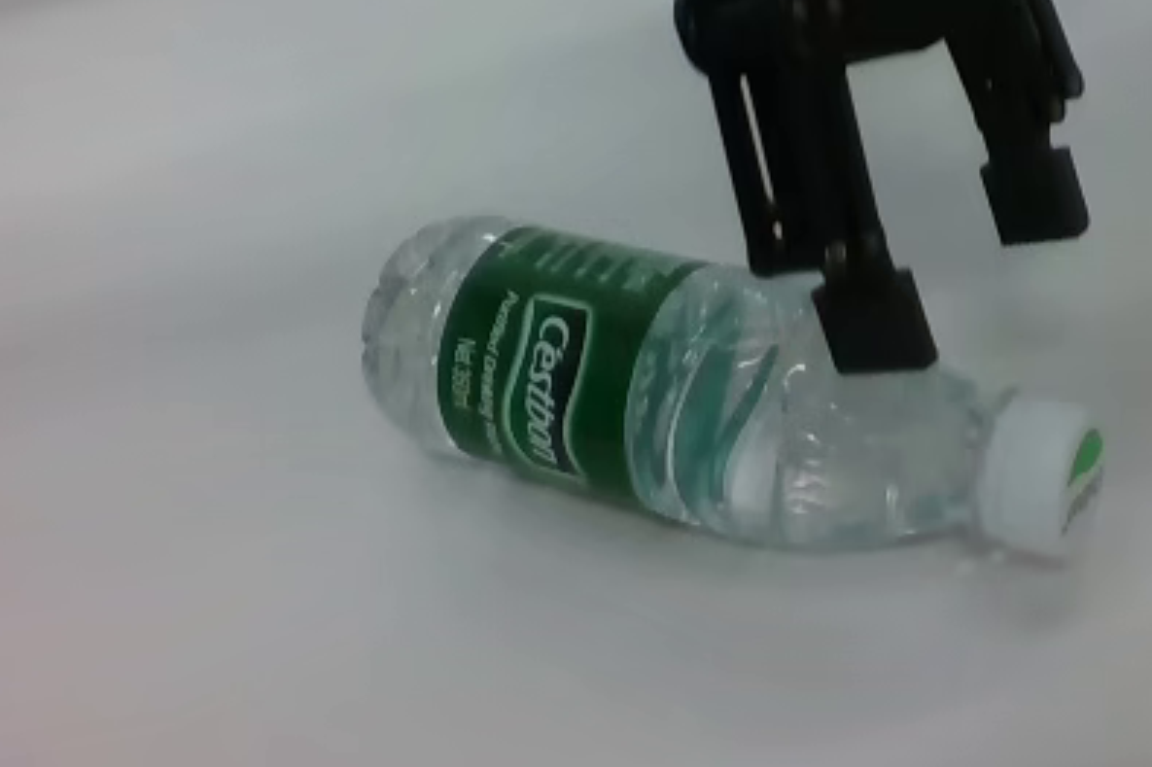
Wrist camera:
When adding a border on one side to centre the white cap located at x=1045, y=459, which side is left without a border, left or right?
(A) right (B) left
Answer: (B)
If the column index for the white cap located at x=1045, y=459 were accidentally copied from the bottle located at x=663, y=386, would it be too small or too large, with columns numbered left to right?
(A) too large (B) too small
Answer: (B)
